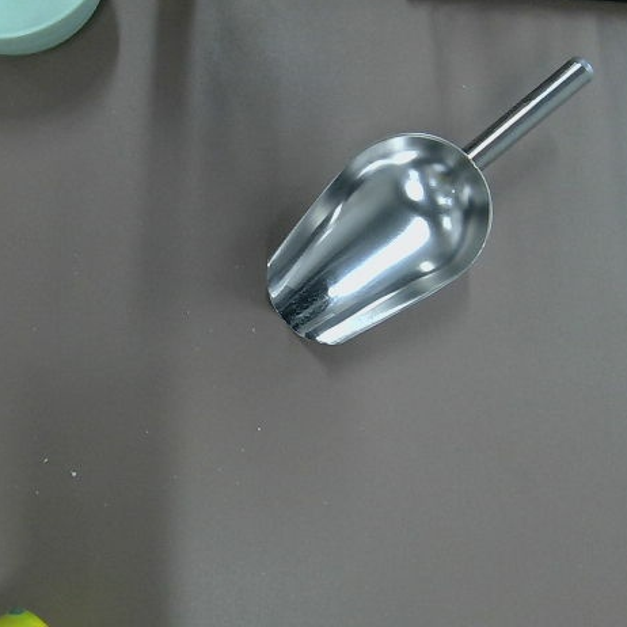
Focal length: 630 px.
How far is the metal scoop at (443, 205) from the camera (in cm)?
38.5
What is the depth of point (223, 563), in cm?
38.4
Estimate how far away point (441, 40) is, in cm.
44.4
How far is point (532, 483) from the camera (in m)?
0.397
